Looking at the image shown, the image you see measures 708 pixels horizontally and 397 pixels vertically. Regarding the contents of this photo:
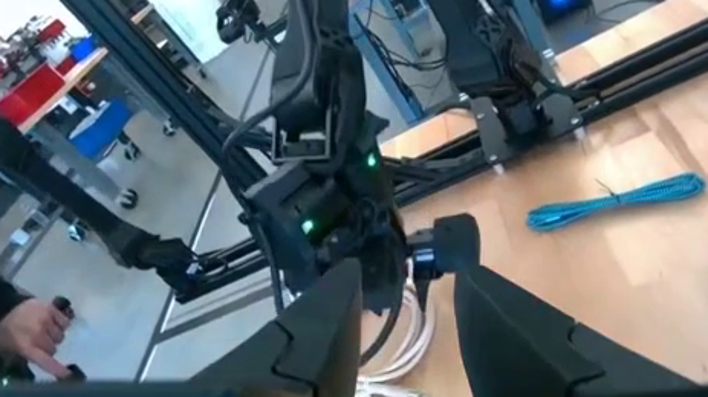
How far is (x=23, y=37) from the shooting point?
460.8 cm

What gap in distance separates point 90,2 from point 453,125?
0.510 metres

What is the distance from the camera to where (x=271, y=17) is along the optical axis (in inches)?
80.98

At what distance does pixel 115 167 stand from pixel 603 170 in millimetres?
4891

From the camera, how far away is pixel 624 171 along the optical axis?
531mm

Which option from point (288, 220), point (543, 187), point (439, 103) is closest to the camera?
point (288, 220)

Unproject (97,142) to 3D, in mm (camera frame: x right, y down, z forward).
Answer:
(-2277, -495, 4453)

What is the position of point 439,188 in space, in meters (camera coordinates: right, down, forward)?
(0.119, -0.014, 0.686)

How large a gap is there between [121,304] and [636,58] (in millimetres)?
3235

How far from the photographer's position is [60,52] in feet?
15.629

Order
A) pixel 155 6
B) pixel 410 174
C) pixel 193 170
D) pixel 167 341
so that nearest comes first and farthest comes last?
1. pixel 410 174
2. pixel 167 341
3. pixel 193 170
4. pixel 155 6

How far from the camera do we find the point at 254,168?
2.255 ft

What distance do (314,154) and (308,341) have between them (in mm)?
311

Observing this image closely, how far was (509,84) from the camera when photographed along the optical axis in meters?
0.588

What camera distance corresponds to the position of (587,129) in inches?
23.92

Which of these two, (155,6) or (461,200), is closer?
(461,200)

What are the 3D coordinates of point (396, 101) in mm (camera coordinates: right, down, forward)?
(178, -400, 2049)

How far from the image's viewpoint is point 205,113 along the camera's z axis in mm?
640

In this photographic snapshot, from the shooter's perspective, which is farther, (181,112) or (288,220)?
(181,112)

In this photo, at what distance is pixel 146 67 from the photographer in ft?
1.974

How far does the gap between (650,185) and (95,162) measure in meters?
4.679

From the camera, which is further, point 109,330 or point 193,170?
point 193,170

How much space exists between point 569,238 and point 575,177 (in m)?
0.089
